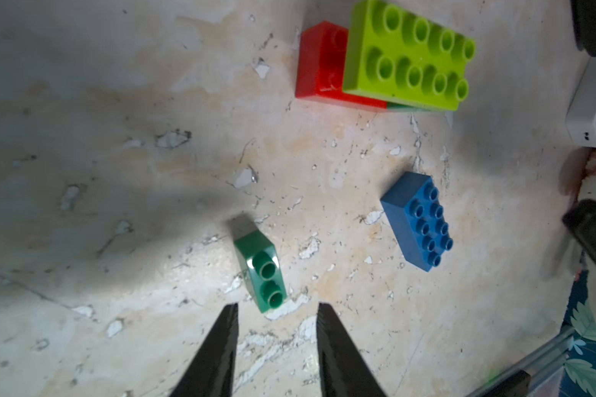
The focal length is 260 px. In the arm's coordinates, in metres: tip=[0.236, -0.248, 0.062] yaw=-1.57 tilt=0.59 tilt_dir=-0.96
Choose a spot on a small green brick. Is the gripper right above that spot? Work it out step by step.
Small green brick: pixel (262, 270)
Spot straight below the gripper: (252, 278)
Offset right in the image ≈ 0.005 m
Offset up in the image ≈ 0.004 m
Image right, in the arm's axes = (cos(yaw), sin(yaw)) = (cos(-1.57), sin(-1.57)) = (0.001, -1.000)
Image up, in the arm's axes = (-sin(yaw), cos(yaw)) = (1.000, 0.001)
Move = offset right * image right + offset up * image up = 0.005 * (0.001, -1.000) + 0.004 * (1.000, 0.001) = (0.004, -0.005) m
New position = tip + move = (0.236, -0.248) + (0.004, -0.005) = (0.240, -0.253) m
Length of the move = sqrt(0.004^2 + (-0.005)^2) = 0.006 m
Lined up (within 0.02 m)? 0.006 < 0.02, so yes
